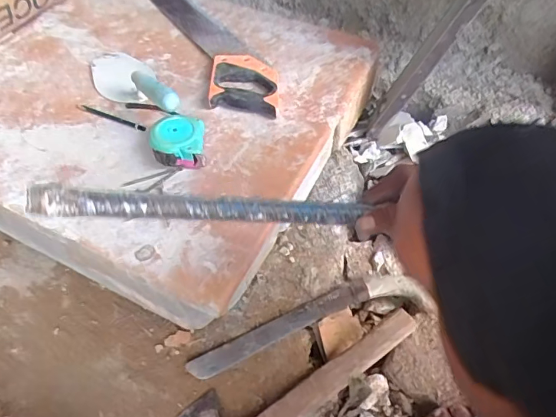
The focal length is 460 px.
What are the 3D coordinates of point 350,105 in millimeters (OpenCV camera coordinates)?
(123, -176, 786)

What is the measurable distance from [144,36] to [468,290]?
75.5 centimetres

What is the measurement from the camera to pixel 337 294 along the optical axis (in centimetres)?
68.3

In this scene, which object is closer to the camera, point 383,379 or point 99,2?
point 383,379

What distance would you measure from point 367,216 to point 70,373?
0.46m

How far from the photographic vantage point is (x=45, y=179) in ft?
2.08

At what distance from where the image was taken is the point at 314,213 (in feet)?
1.39

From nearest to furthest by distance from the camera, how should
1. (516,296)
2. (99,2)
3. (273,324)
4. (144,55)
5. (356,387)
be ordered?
(516,296) < (356,387) < (273,324) < (144,55) < (99,2)

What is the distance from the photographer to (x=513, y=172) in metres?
0.28

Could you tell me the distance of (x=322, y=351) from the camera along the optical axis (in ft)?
2.13

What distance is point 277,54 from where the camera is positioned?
32.68 inches

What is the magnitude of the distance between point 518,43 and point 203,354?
2.440 feet

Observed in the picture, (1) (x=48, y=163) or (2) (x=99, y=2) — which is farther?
(2) (x=99, y=2)

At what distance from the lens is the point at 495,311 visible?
290mm

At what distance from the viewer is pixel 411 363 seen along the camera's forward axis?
2.116 feet

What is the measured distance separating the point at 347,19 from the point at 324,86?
0.845ft

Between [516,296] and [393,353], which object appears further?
[393,353]

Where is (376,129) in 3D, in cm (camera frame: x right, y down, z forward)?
(18.7, -15.1, 88.0)

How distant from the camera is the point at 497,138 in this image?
0.891ft

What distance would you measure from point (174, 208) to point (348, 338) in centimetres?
38.3

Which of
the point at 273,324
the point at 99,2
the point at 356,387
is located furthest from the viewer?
the point at 99,2

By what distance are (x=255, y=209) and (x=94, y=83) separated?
0.49m

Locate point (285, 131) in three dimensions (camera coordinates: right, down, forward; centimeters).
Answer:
(1.1, -11.8, 70.4)
